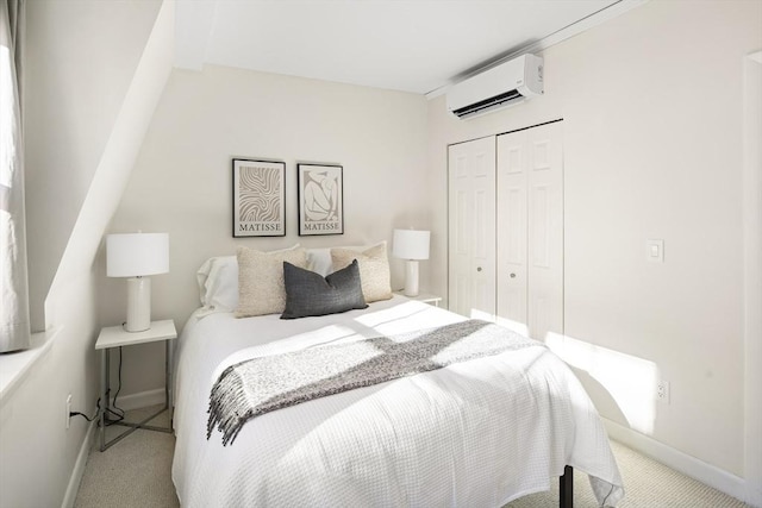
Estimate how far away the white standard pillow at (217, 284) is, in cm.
295.5
